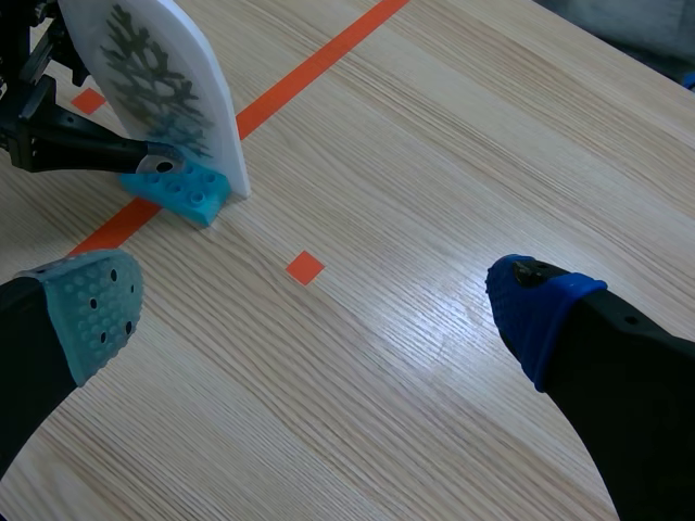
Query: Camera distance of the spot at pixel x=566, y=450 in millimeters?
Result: The distance between the lens and the spot at pixel x=566, y=450 is 271 mm.
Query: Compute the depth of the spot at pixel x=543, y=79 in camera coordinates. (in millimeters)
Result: The spot at pixel x=543, y=79 is at a depth of 405 mm.
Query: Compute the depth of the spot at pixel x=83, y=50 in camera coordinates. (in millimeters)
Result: From the lens, the spot at pixel x=83, y=50 is about 226 mm away.
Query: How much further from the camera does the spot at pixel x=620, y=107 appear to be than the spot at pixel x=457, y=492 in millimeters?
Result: Measured from the camera, the spot at pixel x=620, y=107 sits behind the spot at pixel x=457, y=492 by 150 mm.
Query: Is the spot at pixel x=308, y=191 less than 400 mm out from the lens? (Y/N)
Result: Y
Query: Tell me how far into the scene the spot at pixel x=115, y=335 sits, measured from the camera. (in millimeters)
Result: The depth at the spot at pixel x=115, y=335 is 98 mm.
